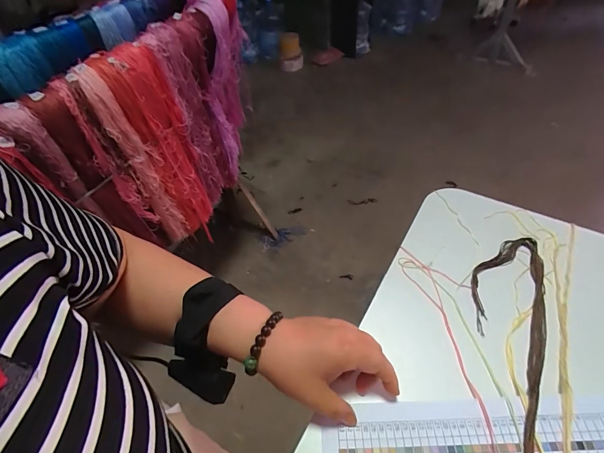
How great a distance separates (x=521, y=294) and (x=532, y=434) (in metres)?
0.157

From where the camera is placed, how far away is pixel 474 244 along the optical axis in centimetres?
45.6

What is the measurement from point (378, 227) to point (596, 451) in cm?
131.4

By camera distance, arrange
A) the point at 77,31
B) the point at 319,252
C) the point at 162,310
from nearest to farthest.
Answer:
the point at 162,310, the point at 77,31, the point at 319,252

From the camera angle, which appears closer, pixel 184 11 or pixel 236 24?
pixel 184 11

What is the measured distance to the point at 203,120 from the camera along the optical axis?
108.6 centimetres

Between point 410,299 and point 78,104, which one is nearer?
point 410,299

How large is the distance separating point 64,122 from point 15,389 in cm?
78.3

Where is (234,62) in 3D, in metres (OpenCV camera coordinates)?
(-0.243, -0.590, 1.183)

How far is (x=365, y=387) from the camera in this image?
0.343 m

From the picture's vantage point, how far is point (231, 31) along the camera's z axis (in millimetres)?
1062

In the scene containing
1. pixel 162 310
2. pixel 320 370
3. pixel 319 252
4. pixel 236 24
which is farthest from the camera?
pixel 319 252

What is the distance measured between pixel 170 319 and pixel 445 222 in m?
0.385

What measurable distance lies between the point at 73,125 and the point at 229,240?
43.39 inches

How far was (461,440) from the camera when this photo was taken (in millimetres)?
312

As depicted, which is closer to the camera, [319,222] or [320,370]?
[320,370]

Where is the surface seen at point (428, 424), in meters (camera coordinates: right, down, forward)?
(0.124, 0.194, 0.322)

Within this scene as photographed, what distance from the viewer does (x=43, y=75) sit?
2.715 feet

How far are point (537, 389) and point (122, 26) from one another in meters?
1.249

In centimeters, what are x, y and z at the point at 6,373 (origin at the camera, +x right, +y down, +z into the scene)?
(-13.3, 6.6, 14.8)

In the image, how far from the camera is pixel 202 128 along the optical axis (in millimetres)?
1086

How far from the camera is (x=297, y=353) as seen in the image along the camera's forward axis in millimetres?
305

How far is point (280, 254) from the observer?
1.675m
